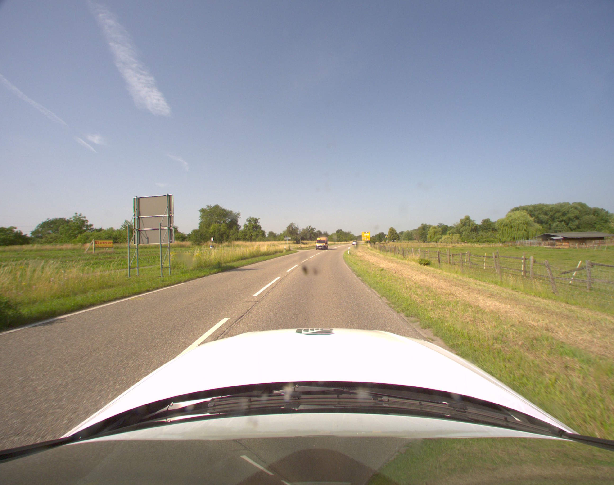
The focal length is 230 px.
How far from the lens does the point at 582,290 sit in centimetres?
1026

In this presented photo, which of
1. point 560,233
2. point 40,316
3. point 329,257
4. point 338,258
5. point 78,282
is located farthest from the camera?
point 560,233

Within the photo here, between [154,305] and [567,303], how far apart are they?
12.3 metres

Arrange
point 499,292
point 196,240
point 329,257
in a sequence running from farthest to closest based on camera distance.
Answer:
1. point 196,240
2. point 329,257
3. point 499,292

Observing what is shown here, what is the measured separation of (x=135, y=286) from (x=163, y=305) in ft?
9.16

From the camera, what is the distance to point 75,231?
67296 millimetres

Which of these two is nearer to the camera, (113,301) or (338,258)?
(113,301)

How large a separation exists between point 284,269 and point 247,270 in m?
2.11

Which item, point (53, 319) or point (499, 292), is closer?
point (53, 319)

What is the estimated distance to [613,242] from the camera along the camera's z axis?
55797mm

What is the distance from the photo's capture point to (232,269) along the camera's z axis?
13962 mm

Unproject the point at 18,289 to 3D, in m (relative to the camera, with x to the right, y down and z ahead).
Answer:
(-7.83, 1.29, 6.14)

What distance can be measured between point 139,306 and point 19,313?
6.25 ft

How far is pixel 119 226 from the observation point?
206 ft

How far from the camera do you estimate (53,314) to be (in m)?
4.95

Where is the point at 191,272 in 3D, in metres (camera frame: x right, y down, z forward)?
(-5.97, 1.56, 11.40)

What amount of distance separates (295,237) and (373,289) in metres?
69.4

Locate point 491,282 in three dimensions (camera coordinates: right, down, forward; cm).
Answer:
(858, 196, 1092)

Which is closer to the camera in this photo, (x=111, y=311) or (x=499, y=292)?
(x=111, y=311)

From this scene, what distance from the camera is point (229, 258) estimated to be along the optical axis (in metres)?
18.3

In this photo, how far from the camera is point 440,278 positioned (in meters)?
11.6

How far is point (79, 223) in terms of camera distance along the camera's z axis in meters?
69.2

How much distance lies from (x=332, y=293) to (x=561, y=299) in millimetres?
7915
